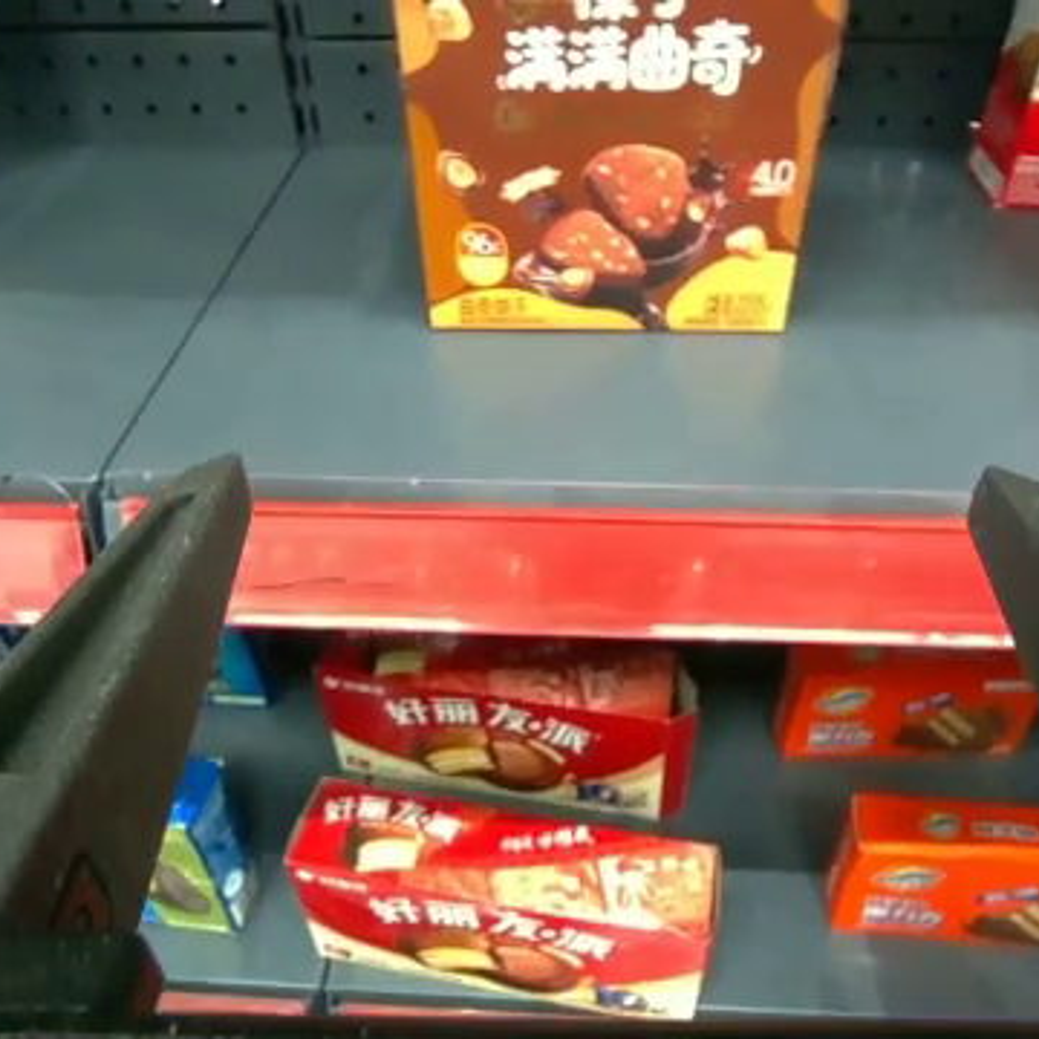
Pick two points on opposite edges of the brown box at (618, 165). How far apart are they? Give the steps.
Physical size ≈ 13.5 cm
Edge pixels: (414, 165), (812, 165)
Size in the image = 812 - 414 = 398 px
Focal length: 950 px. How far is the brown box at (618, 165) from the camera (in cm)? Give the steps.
Depth = focal length * physical size / size in the image = 950 * 13.5 / 398 = 32.2 cm
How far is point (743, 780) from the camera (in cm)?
70.5
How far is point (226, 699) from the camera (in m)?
0.748
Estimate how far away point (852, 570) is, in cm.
29.2
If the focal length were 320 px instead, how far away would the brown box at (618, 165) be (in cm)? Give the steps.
Depth = focal length * physical size / size in the image = 320 * 13.5 / 398 = 10.9 cm
